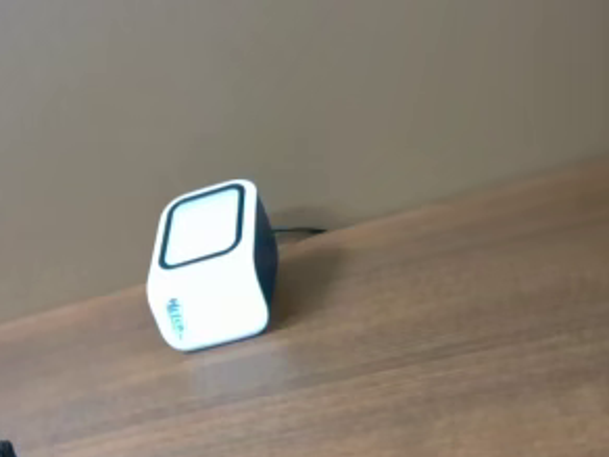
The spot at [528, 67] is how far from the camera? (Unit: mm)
562mm

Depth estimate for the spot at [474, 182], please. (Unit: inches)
24.1in

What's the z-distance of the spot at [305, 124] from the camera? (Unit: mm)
604mm

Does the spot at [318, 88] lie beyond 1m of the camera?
No

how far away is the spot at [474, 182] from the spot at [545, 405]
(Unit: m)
0.299m

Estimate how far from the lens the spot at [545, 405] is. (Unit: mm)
348mm

